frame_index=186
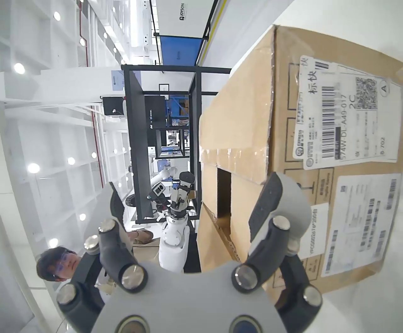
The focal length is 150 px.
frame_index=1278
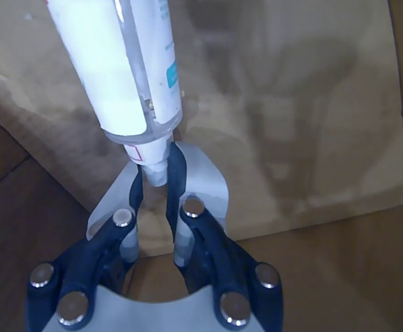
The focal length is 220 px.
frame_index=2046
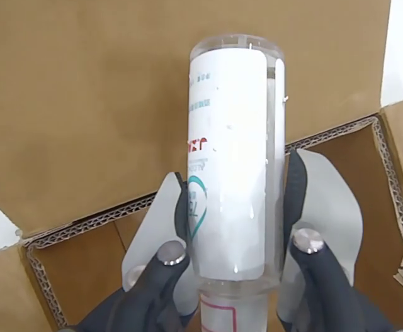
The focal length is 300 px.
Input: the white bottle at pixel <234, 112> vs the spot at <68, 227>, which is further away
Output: spot at <68, 227>
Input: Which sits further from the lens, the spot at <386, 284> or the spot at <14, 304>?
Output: spot at <386, 284>
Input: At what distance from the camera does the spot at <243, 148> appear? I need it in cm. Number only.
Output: 10.1
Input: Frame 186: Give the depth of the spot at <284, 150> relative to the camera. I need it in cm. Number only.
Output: 12.4
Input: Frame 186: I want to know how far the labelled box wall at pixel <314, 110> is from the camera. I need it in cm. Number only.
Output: 12.1
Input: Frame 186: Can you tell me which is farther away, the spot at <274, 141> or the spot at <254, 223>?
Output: spot at <274, 141>
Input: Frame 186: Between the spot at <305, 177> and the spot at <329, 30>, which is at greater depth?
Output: spot at <329, 30>
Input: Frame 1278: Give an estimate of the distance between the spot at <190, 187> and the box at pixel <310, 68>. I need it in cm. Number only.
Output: 7.8
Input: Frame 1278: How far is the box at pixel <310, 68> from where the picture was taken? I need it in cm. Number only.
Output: 10.4
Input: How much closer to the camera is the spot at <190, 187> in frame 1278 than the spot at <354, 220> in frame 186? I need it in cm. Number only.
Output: 5.4
